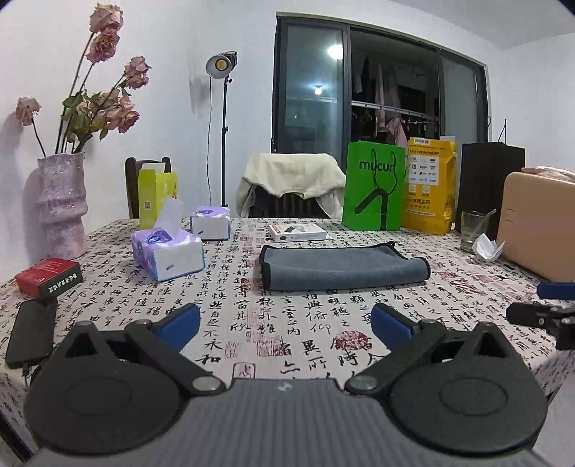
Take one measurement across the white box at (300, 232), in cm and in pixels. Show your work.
Physical span ≈ 14.3 cm
Edge pixels: (269, 234), (325, 231)
Span in pixels = √((325 − 269)² + (234 − 231)²) = 56 px
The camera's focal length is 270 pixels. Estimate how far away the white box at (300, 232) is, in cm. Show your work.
Distance from the camera = focal length × physical span / span in pixels = 270 × 14.3 / 56 = 68.9 cm
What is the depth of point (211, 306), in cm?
35.4
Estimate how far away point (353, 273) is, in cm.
41.4
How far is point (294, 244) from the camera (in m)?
0.644
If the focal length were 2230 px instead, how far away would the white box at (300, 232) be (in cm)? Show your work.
Distance from the camera = focal length × physical span / span in pixels = 2230 × 14.3 / 56 = 569.4 cm
